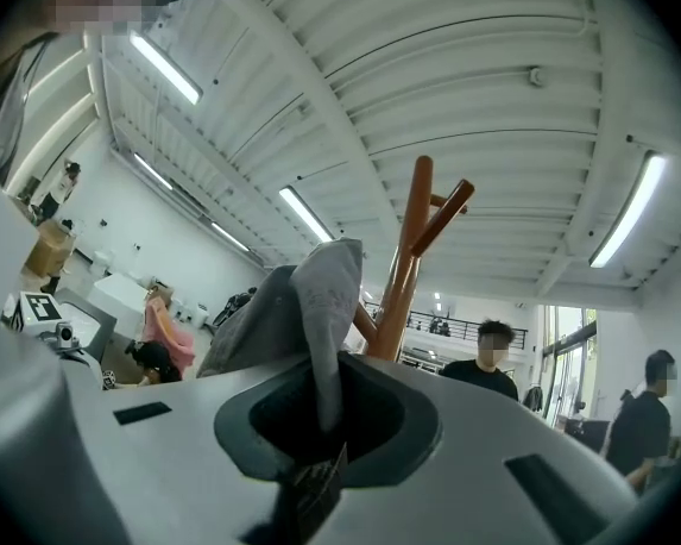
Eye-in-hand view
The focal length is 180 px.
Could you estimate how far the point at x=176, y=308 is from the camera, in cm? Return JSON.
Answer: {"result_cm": 367.1}
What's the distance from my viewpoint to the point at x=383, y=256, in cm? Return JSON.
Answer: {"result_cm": 291.4}
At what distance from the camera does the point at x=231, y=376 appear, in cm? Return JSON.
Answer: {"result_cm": 7.5}
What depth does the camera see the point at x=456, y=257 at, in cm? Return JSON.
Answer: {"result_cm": 219.7}
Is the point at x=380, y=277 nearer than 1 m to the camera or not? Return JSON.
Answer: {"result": false}
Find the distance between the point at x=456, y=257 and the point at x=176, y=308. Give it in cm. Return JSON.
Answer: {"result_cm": 617.9}
